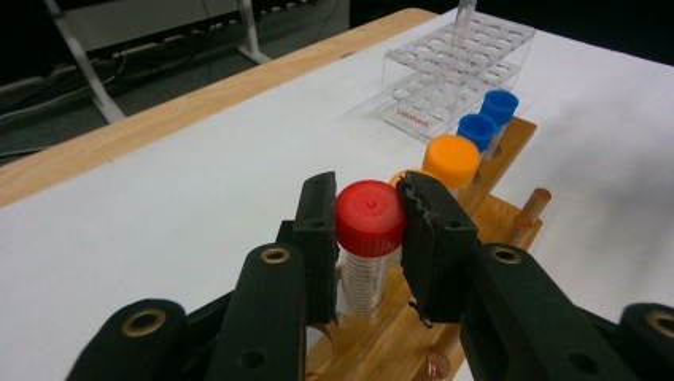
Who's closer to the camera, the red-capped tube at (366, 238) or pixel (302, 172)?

the red-capped tube at (366, 238)

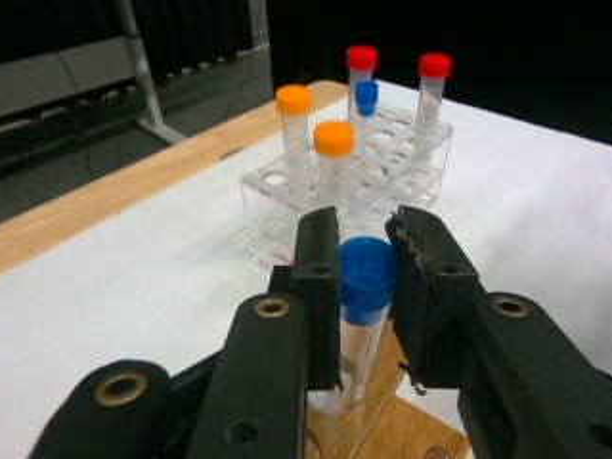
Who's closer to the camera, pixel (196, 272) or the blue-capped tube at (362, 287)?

the blue-capped tube at (362, 287)

